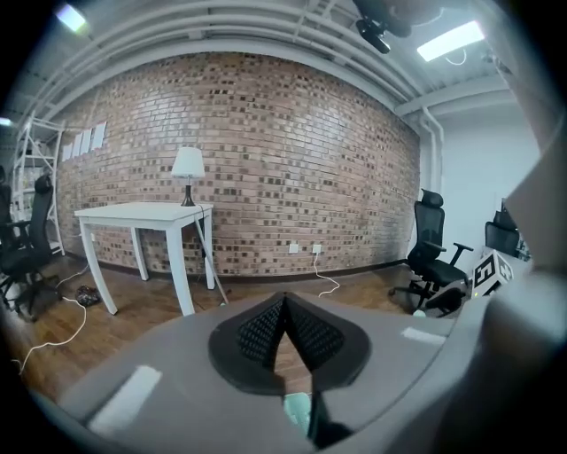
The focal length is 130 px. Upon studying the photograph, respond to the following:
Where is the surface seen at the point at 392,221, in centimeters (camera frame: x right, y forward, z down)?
(155.6, 159.2, -7.4)

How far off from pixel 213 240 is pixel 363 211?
1.61 meters

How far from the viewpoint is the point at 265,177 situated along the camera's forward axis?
108.1 cm

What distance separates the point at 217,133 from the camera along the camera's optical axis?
900 mm

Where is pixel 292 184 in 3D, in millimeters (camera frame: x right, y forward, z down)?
(89, 1152, -369)

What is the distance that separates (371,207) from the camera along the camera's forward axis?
4.706 feet

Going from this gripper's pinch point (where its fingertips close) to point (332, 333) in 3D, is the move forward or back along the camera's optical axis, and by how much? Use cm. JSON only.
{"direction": "back", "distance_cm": 5.3}

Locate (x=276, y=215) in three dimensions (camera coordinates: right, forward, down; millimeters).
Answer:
(-52, 1176, -101)

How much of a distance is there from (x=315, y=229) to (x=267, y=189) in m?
0.61

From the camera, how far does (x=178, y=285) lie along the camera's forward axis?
0.52 metres

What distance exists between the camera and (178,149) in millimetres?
845

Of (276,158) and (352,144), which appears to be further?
(352,144)

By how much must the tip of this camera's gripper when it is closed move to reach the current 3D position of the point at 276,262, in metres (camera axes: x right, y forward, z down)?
(-0.065, 1.166, 0.304)

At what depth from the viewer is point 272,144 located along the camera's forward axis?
1031mm

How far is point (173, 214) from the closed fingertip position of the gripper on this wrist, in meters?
0.59

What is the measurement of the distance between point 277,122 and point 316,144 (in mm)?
408

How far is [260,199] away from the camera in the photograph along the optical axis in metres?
1.11

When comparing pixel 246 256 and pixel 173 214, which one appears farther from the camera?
pixel 246 256

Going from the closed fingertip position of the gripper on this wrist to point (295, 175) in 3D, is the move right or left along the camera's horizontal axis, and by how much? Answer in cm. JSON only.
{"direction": "right", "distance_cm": 10.5}

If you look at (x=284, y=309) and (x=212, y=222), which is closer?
(x=284, y=309)

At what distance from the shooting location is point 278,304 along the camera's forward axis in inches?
3.71

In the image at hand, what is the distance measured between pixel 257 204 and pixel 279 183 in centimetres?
26.0

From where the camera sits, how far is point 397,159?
1404 mm

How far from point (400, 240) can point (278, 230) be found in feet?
6.61

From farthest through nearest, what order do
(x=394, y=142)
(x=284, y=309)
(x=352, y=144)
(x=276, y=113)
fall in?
(x=394, y=142)
(x=352, y=144)
(x=276, y=113)
(x=284, y=309)

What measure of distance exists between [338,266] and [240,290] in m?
1.12

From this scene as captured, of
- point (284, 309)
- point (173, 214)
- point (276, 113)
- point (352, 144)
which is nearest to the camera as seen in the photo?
point (284, 309)
